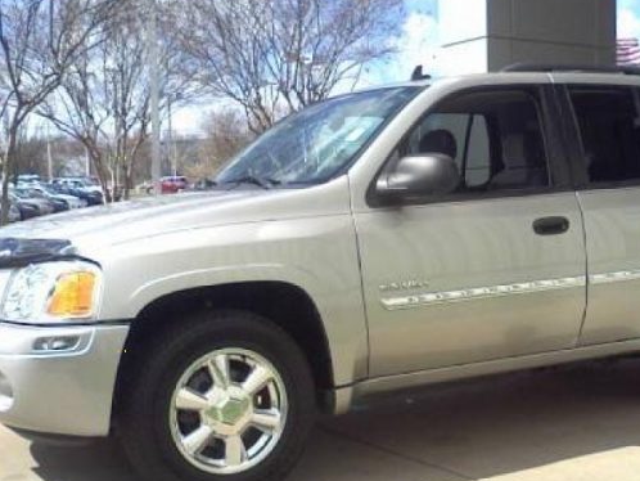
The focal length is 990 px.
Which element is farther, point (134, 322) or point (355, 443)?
point (355, 443)

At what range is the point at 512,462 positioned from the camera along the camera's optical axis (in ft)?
16.3

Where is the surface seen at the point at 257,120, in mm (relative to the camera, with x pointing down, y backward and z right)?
(-2932, -24436, -1516)

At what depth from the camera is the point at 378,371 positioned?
478 centimetres

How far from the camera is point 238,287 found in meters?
4.50

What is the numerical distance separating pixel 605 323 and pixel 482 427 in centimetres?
96

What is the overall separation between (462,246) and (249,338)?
3.90 ft

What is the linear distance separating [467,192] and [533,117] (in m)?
0.70

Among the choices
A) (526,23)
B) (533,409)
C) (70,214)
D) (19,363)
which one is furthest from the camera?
(526,23)

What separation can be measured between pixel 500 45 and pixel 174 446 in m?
5.94

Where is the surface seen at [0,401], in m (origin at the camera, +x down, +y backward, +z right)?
(0.70, -4.30, -1.37)

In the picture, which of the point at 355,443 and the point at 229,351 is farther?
the point at 355,443

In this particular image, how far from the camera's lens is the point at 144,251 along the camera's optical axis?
4259mm

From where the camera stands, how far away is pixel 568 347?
5.30m

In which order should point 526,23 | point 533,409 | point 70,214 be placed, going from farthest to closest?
point 526,23 → point 533,409 → point 70,214

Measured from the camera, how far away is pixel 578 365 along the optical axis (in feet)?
20.4

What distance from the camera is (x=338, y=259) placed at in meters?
4.60

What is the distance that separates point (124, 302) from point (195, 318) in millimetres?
360

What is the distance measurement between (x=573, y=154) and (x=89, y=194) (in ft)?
180

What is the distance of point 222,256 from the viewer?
437cm

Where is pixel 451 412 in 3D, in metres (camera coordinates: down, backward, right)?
(1.07, -6.12, 0.82)

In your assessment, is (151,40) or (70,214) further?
(151,40)

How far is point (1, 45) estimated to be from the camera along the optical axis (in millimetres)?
14533
